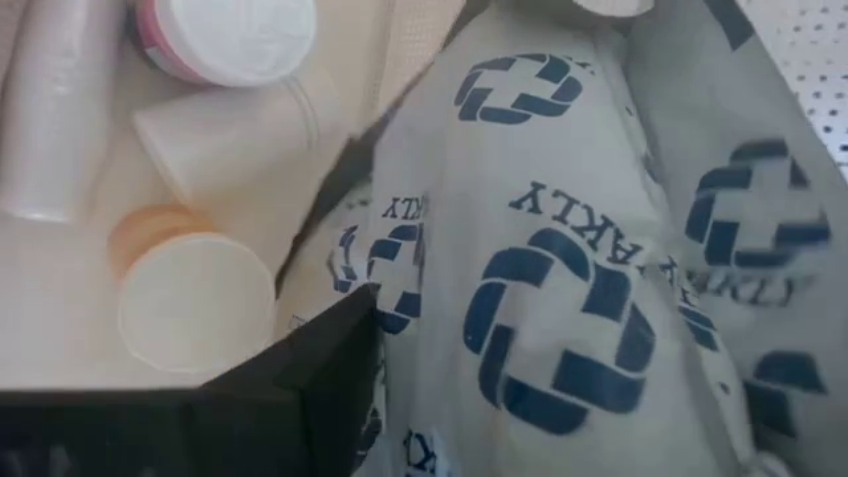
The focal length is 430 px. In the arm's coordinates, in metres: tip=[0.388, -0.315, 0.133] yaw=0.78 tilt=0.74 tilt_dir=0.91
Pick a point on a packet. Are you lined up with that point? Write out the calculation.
Packet: at (570, 305)
Spot straight below the gripper: (256, 222)
Gap right in the picture ≈ -0.014 m, after correcting for the viewing angle (in raw pixels, the point is right of the landing spot)
Gap up in the picture ≈ 0.018 m, after correcting for the viewing angle (in raw pixels, the point is below the landing spot)
Picture right, in the arm's axes = (cos(yaw), sin(yaw)) = (cos(0.78), sin(0.78)) = (0.711, 0.703)
Picture up, in the arm's axes = (-sin(yaw), cos(yaw)) = (-0.703, 0.711)
Move = gap right × picture right + gap up × picture up = -0.014 × (0.711, 0.703) + 0.018 × (-0.703, 0.711) = (-0.023, 0.003) m
New position = tip + move = (0.388, -0.315) + (-0.023, 0.003) = (0.365, -0.312) m
Distance to move = √((-0.023)² + 0.003²) = 0.023 m
Lined up (within 0.02 m)? 0.023 ≥ 0.02, so no
